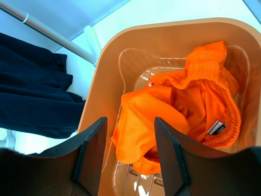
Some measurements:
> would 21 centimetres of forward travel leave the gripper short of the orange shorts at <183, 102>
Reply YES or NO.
NO
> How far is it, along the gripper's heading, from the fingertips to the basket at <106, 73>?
18.0 centimetres
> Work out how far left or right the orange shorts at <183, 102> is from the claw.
11.4 centimetres right
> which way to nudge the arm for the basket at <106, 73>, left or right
left
